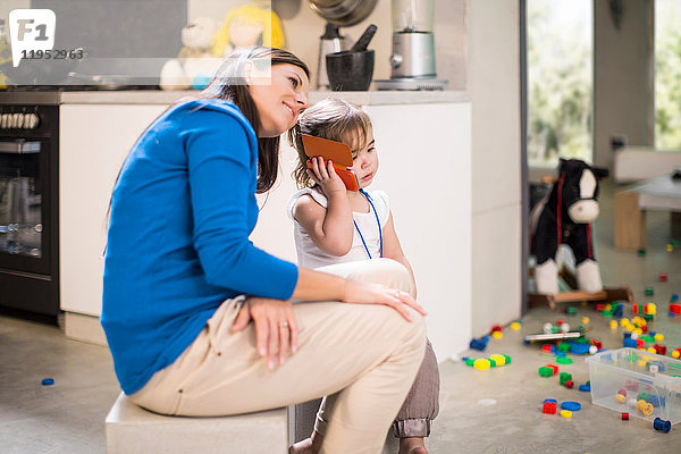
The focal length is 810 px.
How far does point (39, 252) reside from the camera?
10.9ft

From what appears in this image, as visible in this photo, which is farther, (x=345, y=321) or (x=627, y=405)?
(x=627, y=405)

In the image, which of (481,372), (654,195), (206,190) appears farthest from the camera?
(654,195)

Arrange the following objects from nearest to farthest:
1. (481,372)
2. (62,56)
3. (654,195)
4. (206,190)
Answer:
(206,190), (62,56), (481,372), (654,195)

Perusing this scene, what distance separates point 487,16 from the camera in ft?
10.2

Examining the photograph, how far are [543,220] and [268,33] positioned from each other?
1.53 meters

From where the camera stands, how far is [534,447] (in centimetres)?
215

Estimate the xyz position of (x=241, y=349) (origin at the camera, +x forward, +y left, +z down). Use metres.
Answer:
(1.37, 0.17, 0.21)

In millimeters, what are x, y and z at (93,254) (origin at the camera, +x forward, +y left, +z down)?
(3133, 952, 107)

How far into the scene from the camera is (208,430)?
138 centimetres

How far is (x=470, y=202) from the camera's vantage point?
3068 mm

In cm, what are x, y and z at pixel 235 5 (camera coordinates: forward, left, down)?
(264, 34, -72)

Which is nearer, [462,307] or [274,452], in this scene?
[274,452]

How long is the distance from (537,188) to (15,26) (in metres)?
2.93

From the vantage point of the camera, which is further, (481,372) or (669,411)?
(481,372)

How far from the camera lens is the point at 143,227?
1.35 m

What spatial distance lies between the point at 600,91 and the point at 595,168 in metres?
4.61

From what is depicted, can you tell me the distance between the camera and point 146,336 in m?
1.37

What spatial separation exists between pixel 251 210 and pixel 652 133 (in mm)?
7203

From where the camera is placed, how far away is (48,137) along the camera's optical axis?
319cm

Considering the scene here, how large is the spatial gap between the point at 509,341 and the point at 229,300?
6.48 feet

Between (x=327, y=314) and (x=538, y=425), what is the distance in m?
1.16

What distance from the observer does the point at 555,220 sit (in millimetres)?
3625
